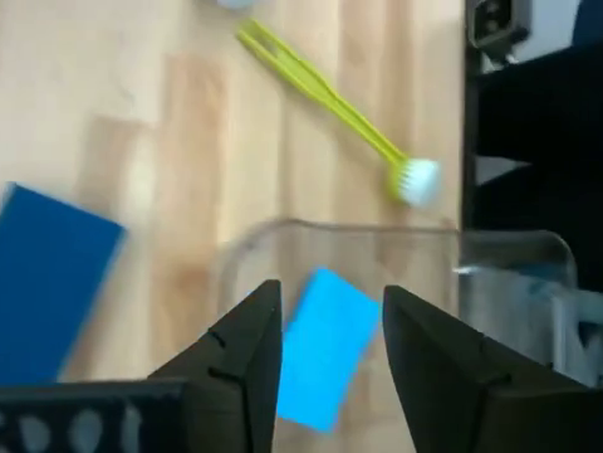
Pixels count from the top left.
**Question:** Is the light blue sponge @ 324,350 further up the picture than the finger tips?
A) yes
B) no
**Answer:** B)

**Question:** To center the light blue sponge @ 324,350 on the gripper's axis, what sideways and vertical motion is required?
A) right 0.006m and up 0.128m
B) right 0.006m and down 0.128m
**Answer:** B)

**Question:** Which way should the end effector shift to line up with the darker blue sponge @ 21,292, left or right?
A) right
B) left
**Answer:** B)

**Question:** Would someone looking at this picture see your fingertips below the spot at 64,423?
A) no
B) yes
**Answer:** A)

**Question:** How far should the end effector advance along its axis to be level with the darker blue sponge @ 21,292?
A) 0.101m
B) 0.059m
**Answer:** A)

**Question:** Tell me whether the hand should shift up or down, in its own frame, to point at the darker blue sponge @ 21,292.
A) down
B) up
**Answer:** A)

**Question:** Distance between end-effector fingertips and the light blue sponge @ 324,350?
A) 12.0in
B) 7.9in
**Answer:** B)

